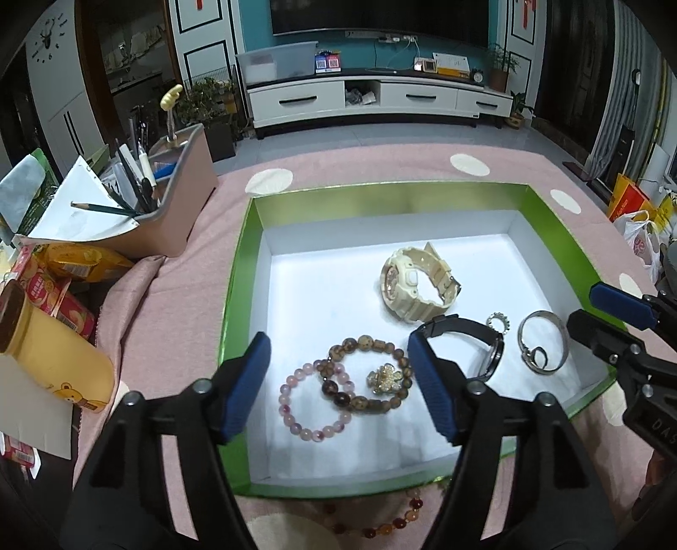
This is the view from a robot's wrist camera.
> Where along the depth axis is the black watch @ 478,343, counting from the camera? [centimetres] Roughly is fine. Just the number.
19
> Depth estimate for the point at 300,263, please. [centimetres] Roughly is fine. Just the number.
25
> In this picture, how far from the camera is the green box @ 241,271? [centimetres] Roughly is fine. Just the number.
16
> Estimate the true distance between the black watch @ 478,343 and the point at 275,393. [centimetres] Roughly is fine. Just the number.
16
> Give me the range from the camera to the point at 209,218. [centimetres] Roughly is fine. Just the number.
31
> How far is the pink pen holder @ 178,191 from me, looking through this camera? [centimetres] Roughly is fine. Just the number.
26
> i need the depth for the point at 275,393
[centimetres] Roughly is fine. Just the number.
17
